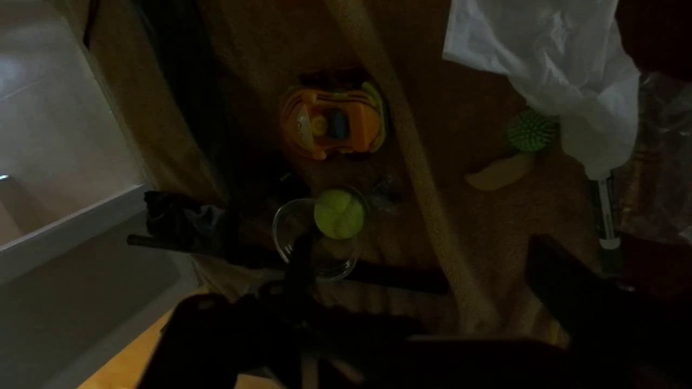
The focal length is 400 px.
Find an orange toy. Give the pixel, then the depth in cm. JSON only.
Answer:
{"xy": [335, 124], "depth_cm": 39.8}

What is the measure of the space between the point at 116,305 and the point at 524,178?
63.62 inches

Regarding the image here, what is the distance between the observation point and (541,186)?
39.1 cm

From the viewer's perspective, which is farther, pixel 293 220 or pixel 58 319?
pixel 58 319

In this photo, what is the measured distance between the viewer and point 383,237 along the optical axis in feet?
1.614

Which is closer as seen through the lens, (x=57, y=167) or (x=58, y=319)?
(x=58, y=319)

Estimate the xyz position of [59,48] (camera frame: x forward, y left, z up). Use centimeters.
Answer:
(158.7, 116.0, 59.7)

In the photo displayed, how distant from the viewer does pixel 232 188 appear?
50.0 centimetres

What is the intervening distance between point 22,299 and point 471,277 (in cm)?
138.7

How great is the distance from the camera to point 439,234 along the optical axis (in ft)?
1.445

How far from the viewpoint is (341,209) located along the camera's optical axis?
1.482 ft

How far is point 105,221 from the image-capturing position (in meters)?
1.406

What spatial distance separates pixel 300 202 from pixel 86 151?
1.700 meters

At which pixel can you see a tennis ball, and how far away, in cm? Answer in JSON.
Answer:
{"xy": [340, 213], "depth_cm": 45.1}

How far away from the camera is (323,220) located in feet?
1.493

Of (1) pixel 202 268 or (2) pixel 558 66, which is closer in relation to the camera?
(2) pixel 558 66

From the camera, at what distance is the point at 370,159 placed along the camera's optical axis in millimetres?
449

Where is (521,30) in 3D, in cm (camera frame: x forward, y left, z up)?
(31.3, -13.6, 13.2)

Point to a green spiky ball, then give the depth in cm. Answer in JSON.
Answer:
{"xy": [532, 131], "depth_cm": 35.0}

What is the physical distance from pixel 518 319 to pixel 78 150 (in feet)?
6.485
